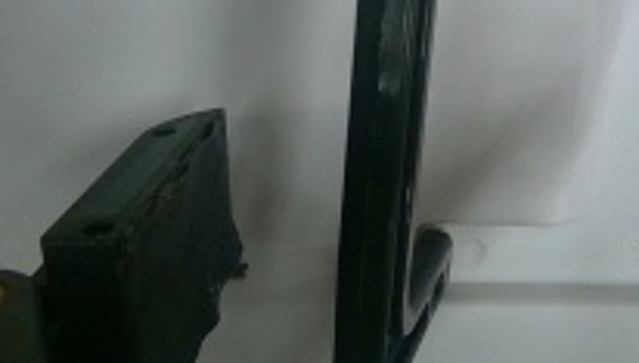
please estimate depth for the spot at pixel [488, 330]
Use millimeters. The depth is 143 millimeters.
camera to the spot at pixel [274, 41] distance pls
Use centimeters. Around 12.6 centimeters.
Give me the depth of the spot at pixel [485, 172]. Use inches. 5.2 inches or so.
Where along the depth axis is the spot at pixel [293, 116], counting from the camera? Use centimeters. 12.7 centimeters or so.
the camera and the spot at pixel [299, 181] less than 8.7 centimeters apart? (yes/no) no
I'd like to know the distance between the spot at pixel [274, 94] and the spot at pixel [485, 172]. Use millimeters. Just about 44 millimeters.
